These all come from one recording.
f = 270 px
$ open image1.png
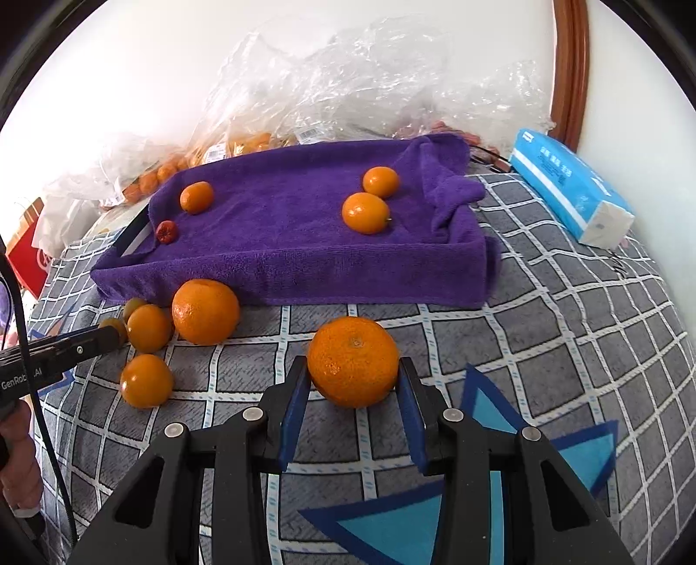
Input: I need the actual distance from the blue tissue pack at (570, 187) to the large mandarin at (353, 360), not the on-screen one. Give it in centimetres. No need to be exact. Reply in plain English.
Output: Around 26 cm.
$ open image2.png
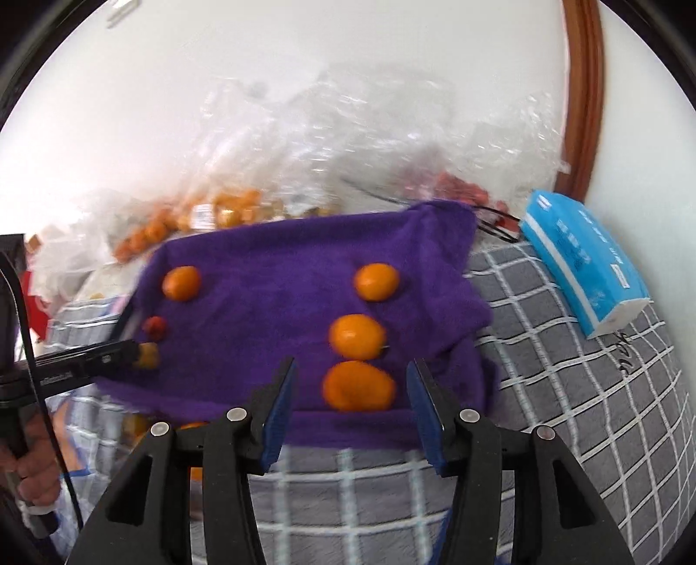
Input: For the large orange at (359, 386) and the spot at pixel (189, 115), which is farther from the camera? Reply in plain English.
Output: Probably the spot at pixel (189, 115).
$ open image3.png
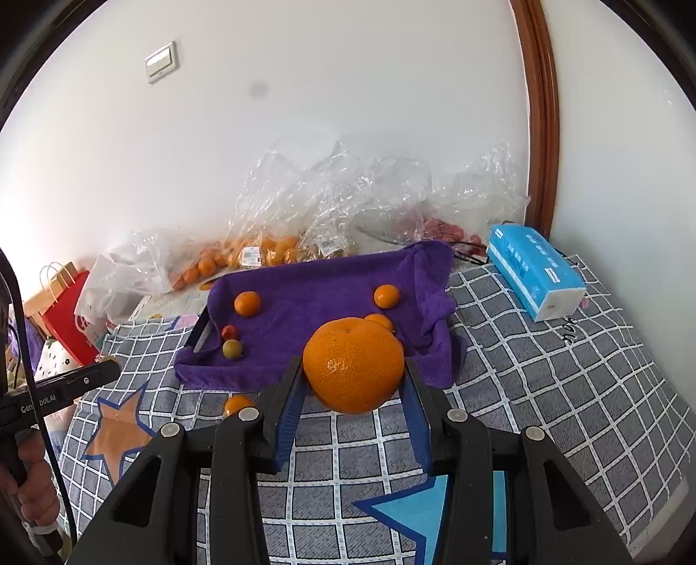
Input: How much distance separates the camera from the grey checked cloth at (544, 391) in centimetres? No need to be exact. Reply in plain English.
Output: I'd estimate 21 cm.
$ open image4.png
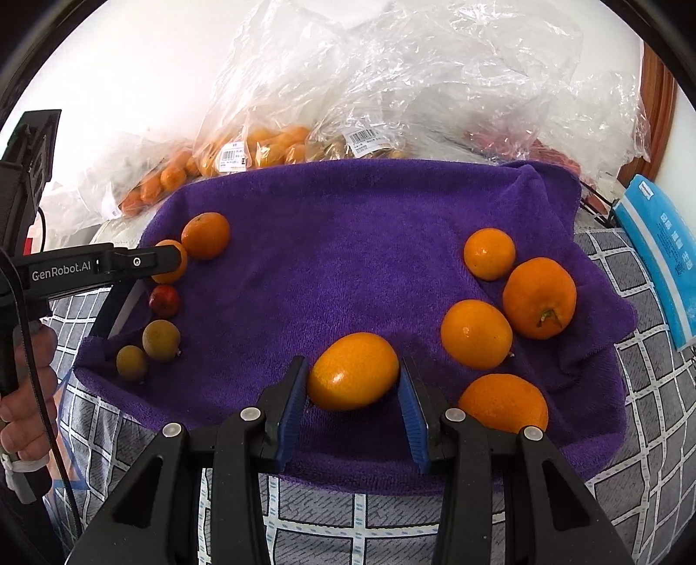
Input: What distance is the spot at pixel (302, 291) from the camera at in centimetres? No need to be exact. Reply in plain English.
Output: Around 16 cm.
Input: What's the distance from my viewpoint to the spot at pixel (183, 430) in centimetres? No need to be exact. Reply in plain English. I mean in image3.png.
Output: Somewhere near 6 cm.
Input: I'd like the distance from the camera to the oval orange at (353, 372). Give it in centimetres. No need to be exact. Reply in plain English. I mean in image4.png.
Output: Roughly 10 cm.
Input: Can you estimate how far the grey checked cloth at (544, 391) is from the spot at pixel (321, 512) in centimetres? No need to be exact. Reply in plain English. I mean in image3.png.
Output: roughly 24 cm
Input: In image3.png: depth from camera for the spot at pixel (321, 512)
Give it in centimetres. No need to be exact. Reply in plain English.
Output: 17 cm or so.
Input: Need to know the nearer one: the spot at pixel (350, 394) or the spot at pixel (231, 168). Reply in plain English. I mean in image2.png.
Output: The nearer one is the spot at pixel (350, 394).
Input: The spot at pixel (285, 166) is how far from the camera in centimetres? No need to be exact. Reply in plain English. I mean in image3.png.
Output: I'd estimate 41 cm.
